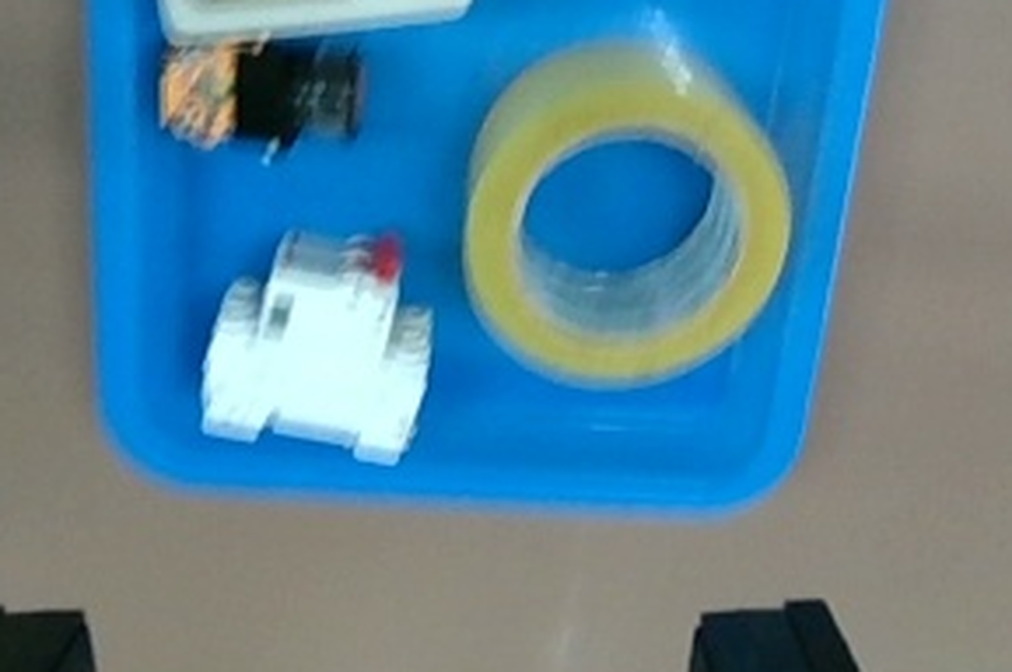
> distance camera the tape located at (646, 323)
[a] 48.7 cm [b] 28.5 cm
a
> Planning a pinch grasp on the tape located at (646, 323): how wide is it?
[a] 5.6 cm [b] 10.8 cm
b
